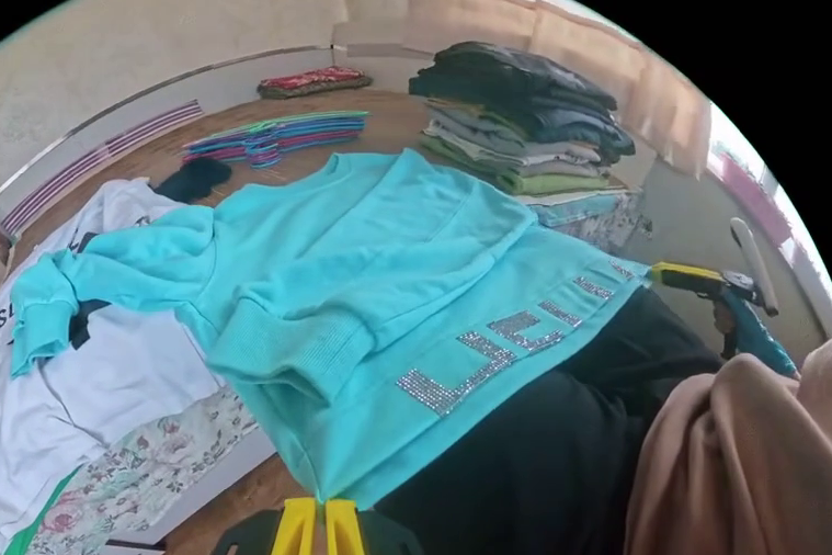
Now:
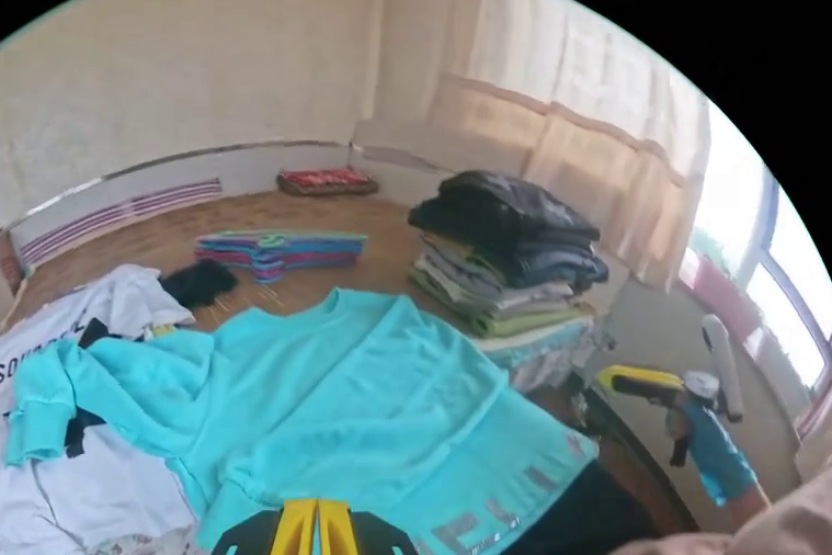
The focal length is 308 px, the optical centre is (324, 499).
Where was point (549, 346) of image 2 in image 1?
[584, 212]
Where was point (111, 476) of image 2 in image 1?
[122, 354]
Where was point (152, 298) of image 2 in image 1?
[145, 199]
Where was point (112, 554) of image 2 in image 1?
[138, 450]
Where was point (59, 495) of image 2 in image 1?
[70, 388]
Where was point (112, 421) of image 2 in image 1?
[115, 297]
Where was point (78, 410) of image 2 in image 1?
[80, 304]
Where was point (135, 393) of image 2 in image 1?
[135, 265]
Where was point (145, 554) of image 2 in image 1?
[174, 447]
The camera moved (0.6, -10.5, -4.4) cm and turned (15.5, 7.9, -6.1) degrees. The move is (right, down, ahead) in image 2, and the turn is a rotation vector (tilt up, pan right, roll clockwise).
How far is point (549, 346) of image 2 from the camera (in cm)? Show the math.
In image 1: (584, 212)
Lens distortion: too large to triangulate
Depth by eye: about 88.2 cm
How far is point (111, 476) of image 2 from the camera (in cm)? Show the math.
In image 1: (122, 354)
Lens distortion: too large to triangulate
Depth by eye: about 38.7 cm
